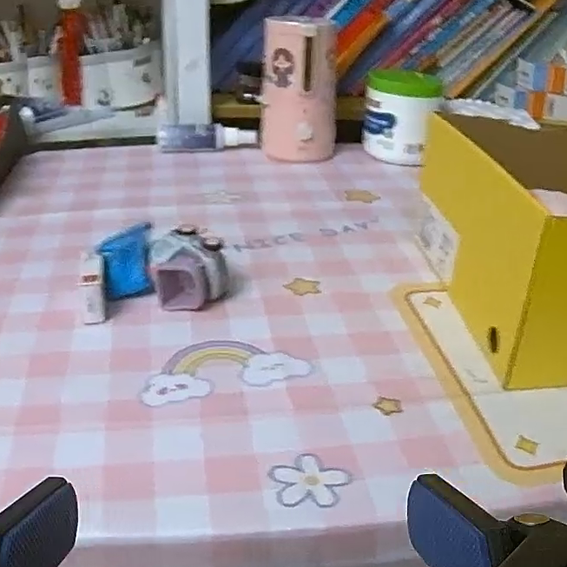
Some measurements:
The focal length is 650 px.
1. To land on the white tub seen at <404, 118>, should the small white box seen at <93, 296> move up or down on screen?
Up
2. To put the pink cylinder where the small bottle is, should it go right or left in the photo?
Left
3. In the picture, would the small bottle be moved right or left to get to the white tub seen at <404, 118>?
Right
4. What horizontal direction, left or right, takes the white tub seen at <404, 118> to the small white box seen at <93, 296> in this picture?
Left
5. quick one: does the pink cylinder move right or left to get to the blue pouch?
Left
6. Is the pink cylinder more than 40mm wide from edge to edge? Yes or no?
Yes
